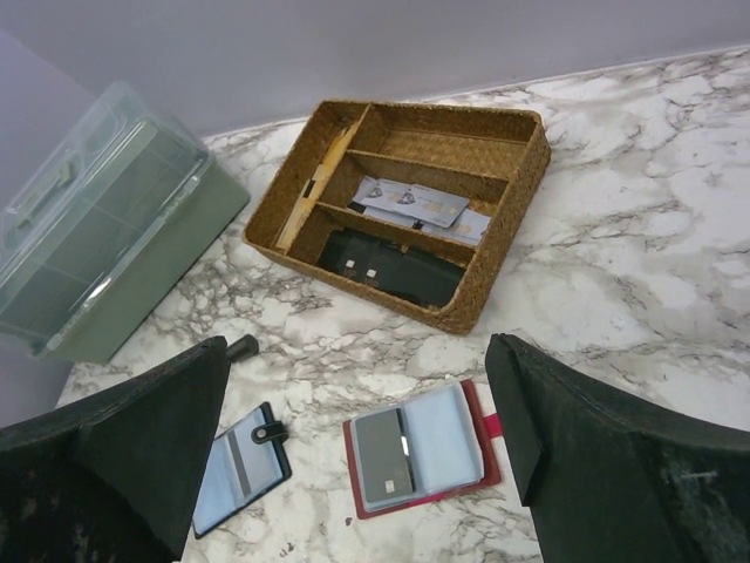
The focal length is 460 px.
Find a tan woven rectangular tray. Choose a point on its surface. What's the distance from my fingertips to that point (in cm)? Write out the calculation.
Where the fingertips would meet: at (360, 345), depth ~ 14.9 cm
Tan woven rectangular tray: at (481, 155), depth ~ 58.9 cm
Forward = object depth - fingertip depth = 58.9 - 14.9 = 44.0 cm
Right of the fingertips ~ 13.7 cm
Down from the fingertips ~ -18.5 cm
Straight-line distance = sqrt(forward**2 + right**2 + down**2) = sqrt(44.0**2 + 13.7**2 + (-18.5)**2) = 49.7 cm
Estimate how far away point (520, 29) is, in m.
0.54
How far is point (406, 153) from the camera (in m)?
0.65
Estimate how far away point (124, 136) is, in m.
0.62
